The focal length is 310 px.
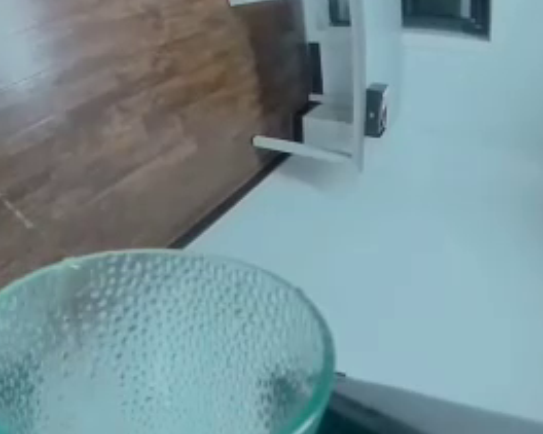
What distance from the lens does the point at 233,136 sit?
1886mm

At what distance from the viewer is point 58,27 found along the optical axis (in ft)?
2.730

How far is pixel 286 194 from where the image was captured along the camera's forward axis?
6.721 feet

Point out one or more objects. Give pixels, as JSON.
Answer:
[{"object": "glass cup", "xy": [145, 393]}]

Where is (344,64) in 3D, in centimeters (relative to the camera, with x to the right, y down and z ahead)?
(63.1, -117.6, 246.4)

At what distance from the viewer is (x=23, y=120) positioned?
0.808m

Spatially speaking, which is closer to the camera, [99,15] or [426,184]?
[99,15]

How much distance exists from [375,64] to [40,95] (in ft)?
5.121

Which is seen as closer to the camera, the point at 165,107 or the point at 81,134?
the point at 81,134

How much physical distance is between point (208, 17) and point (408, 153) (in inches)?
66.52

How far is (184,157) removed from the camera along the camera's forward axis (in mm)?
1560

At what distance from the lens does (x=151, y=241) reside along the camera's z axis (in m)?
1.493

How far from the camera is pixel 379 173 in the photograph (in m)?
2.201

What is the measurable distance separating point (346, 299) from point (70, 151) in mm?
1305

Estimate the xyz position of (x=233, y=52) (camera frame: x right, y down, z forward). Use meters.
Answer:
(-0.169, -0.951, 1.711)

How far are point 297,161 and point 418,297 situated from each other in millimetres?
1318

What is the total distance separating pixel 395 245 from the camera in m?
1.657

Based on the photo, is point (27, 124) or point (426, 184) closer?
point (27, 124)
